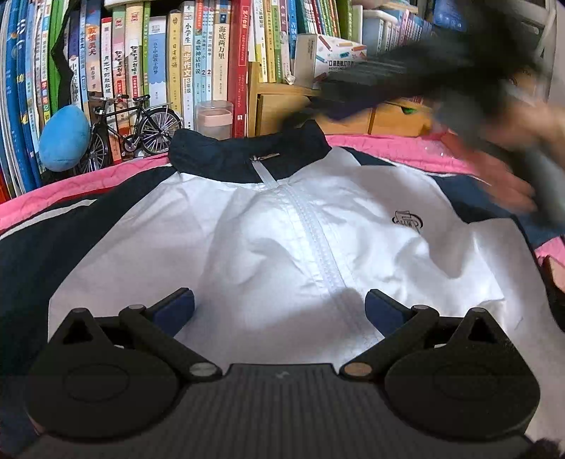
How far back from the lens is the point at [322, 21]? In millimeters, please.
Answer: about 351 millimeters
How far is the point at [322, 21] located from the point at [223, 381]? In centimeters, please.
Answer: about 49.8 centimeters
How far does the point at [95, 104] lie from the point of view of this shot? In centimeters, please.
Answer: about 24.3 centimeters
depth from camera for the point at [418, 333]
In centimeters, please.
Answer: about 7.4 centimeters
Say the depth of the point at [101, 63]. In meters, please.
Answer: about 0.217 meters
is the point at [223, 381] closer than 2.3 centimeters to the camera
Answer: no
